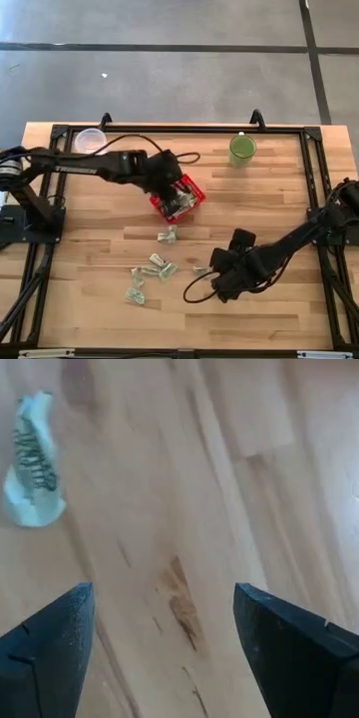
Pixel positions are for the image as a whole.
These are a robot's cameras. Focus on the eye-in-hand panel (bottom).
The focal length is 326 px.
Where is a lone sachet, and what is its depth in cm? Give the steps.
Pixel: (34, 464)
Endpoints: (21, 397), (37, 527)
Size in the image = √((37 − 21)² + (527 − 397)²) = 131 px
Real size ≈ 6.0 cm
Depth = focal length × real size / size in the image = 326 × 6.0 / 131 = 14.9 cm
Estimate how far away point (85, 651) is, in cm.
9.3
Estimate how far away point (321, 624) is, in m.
0.074
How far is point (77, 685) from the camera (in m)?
0.086
